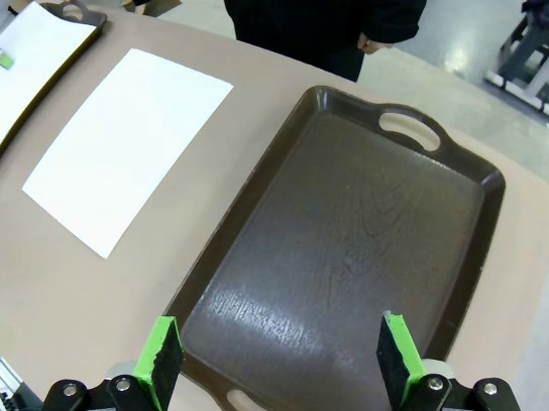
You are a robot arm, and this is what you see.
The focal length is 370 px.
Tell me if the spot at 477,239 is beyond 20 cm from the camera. yes
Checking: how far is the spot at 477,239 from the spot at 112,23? 71.1 cm
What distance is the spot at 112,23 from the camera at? 59.4 cm
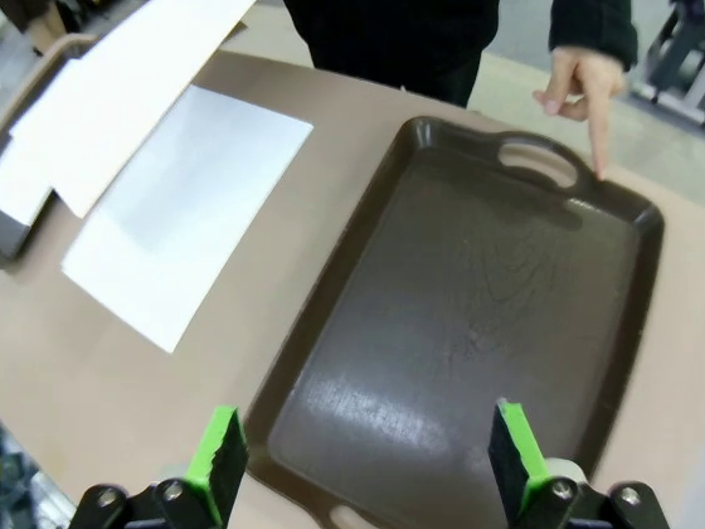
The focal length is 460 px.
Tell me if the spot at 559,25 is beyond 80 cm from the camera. no
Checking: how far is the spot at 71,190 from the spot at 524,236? 42.1 cm
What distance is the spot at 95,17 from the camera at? 229.2 cm
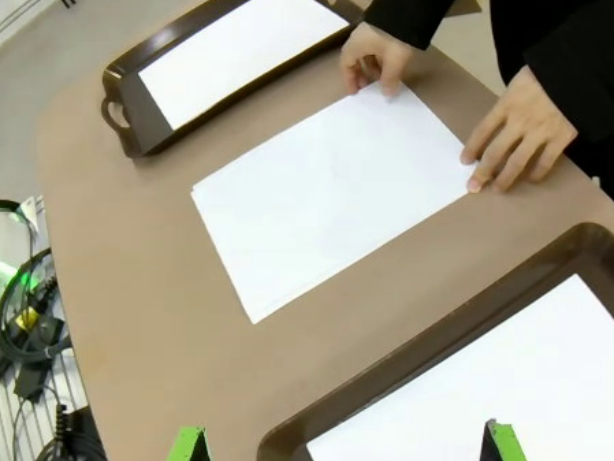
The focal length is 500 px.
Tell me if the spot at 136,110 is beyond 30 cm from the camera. yes
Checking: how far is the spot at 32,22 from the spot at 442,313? 450.7 cm
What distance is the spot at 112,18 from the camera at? 299.1 cm
